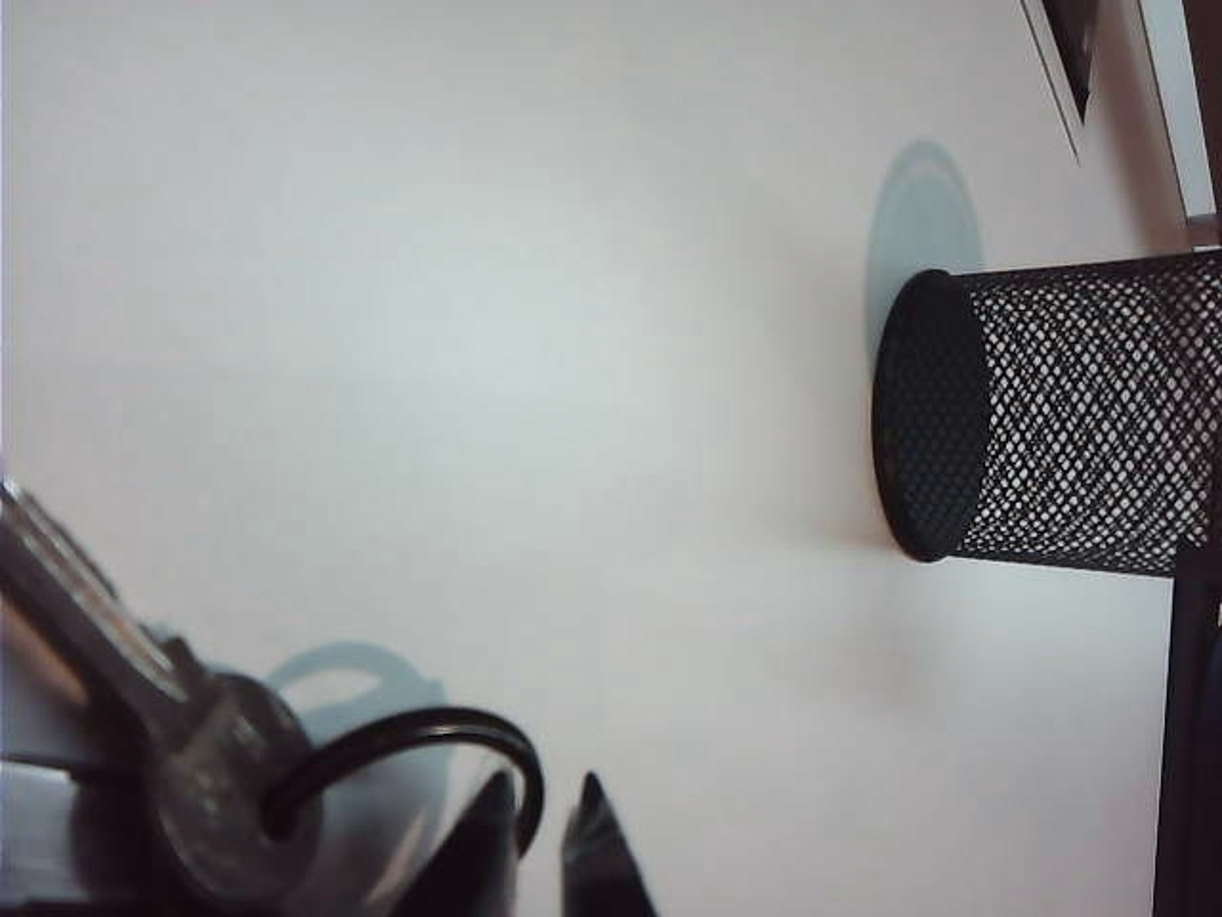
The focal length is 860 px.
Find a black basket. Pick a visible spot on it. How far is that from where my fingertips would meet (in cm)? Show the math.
Where the fingertips would meet: at (542, 808), depth ≈ 9.5 cm
Black basket: at (1051, 400), depth ≈ 22.7 cm
Forward = object depth − fingertip depth = 22.7 − 9.5 = 13.2 cm
Right of the fingertips ≈ 12.0 cm
Down from the fingertips ≈ -5.4 cm
Straight-line distance = √(forward² + right² + down²) = √(13.2² + 12.0² + (-5.4)²) = 18.6 cm
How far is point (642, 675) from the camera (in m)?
0.151
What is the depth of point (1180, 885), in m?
0.678
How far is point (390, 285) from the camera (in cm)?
10.8
